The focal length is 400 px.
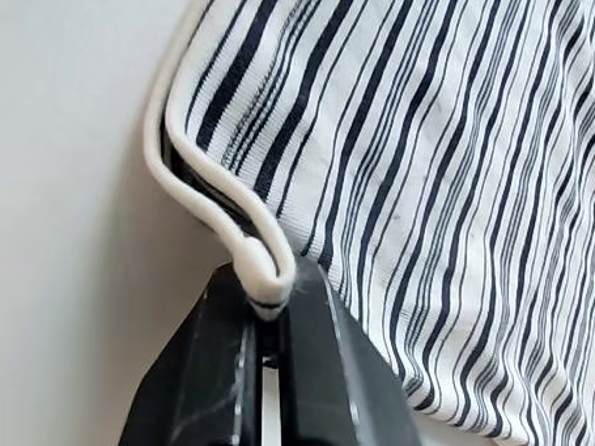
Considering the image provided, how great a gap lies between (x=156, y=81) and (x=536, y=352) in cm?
18.9

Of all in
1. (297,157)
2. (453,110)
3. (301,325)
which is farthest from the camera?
(453,110)

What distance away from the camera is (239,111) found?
9.0 centimetres

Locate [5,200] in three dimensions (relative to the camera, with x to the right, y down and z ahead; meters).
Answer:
(-0.056, -0.004, 0.073)

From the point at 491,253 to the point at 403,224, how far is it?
0.051 m

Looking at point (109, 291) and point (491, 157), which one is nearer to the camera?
point (109, 291)

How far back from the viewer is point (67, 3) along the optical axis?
0.255 feet

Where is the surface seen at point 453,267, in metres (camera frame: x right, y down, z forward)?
(0.055, 0.016, 0.144)

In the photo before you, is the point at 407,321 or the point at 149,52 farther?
the point at 407,321

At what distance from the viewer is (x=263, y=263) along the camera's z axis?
0.069 metres

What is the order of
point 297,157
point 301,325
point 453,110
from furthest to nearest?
point 453,110 → point 297,157 → point 301,325

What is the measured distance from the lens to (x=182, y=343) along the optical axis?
63 millimetres

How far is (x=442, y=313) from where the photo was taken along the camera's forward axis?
138 millimetres

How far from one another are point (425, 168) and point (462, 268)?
0.040 metres

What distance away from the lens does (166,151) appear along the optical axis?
0.267 feet

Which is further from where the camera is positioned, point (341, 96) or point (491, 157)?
point (491, 157)

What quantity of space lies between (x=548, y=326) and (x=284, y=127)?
166 mm

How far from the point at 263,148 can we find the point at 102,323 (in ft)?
0.173

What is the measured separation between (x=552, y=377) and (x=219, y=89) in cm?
19.8

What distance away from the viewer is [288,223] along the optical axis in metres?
0.096

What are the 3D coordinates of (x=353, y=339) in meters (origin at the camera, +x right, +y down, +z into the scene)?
(0.009, 0.019, 0.065)

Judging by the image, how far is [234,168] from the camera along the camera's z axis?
0.293 ft

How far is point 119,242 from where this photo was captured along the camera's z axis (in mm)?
83
